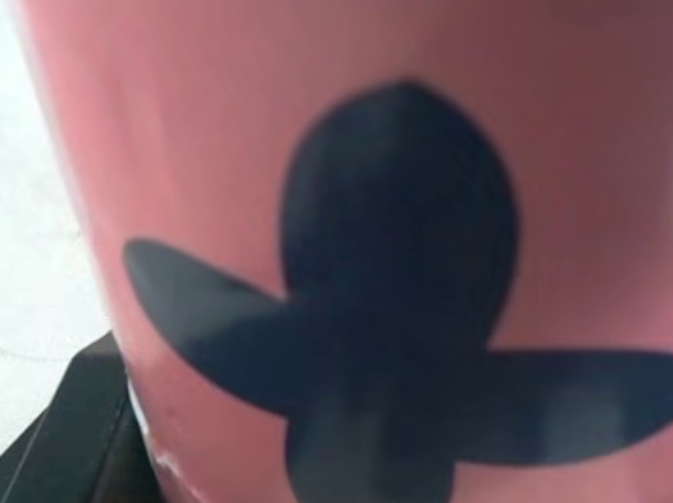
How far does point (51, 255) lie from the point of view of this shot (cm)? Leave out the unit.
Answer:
14.2
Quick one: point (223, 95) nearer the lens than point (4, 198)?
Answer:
yes
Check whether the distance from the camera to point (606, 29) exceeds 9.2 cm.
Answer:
no
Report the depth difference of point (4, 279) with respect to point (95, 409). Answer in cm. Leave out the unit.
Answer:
7.2
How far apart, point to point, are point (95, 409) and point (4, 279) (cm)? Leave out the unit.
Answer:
8.3
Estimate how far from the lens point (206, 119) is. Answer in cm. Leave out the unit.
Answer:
4.5
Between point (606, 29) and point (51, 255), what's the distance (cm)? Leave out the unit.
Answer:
12.5
